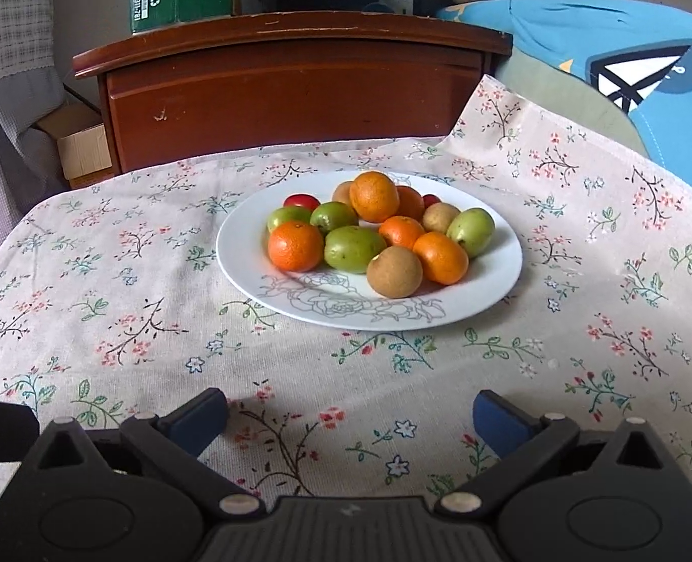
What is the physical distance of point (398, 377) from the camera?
0.544ft

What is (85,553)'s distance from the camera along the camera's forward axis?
1.35 inches

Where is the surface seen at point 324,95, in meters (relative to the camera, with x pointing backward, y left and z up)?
(-0.376, 0.024, 0.202)

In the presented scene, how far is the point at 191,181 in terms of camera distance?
354 mm

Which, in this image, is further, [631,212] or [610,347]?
[631,212]

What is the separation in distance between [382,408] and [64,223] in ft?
1.196

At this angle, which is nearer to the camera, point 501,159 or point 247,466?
point 247,466

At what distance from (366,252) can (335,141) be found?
0.249 metres

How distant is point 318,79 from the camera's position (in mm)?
362

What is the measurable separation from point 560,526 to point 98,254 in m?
0.323

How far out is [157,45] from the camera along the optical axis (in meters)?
0.288

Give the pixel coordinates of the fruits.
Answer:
(367,234)

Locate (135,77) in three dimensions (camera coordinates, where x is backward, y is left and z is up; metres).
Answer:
(-0.311, 0.221, 0.220)

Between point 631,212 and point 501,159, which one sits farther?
point 501,159

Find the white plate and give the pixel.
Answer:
(496, 279)

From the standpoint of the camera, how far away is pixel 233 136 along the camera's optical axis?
1.255 ft

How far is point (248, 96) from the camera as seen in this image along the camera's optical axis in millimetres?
359

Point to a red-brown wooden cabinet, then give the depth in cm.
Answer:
[279, 97], 36.7 cm

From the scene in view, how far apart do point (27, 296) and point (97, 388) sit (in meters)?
0.142

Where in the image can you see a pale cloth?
[101,289]

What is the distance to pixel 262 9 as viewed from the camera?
1.496ft
